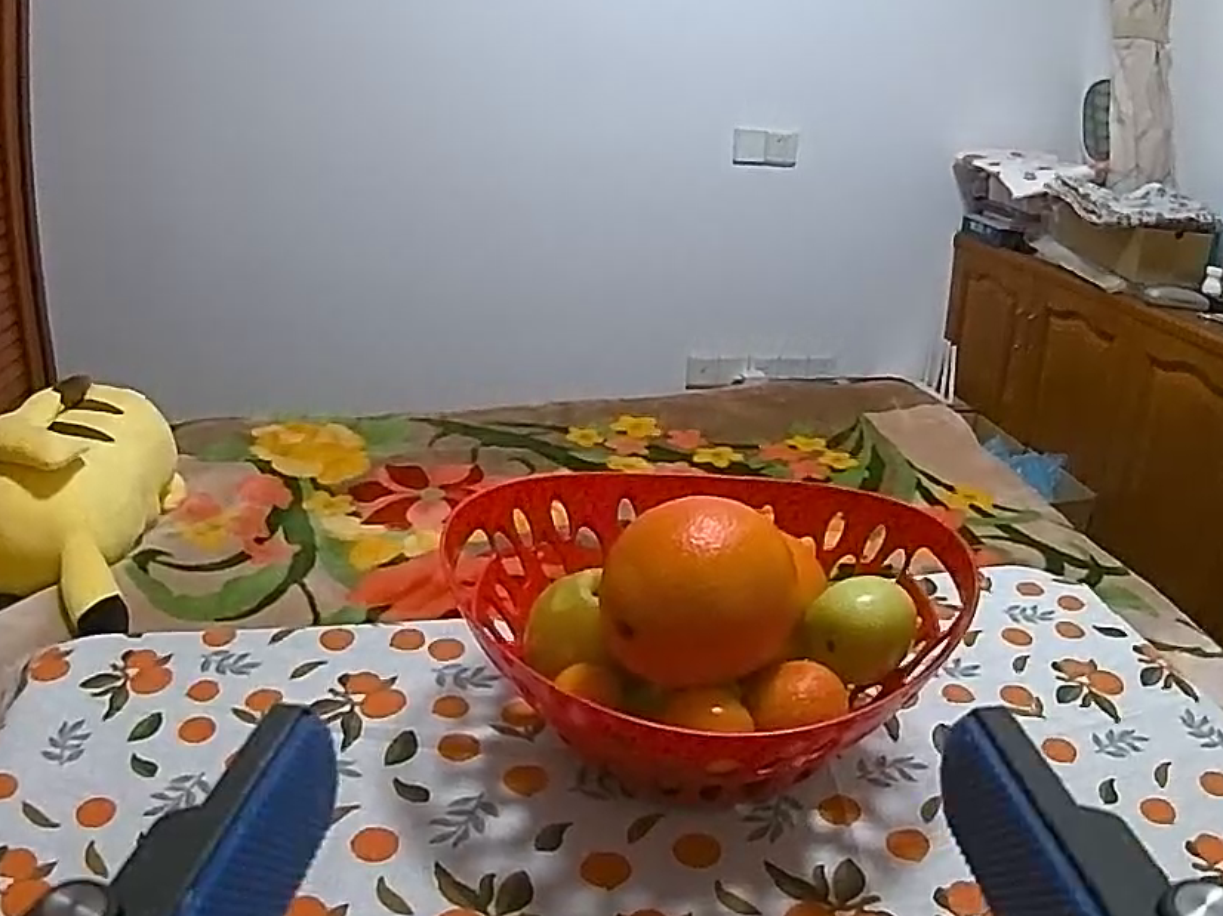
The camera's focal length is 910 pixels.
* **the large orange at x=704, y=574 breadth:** 80mm.
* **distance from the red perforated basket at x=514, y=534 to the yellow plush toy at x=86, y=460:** 765mm.
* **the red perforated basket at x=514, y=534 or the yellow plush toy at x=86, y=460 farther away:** The yellow plush toy.
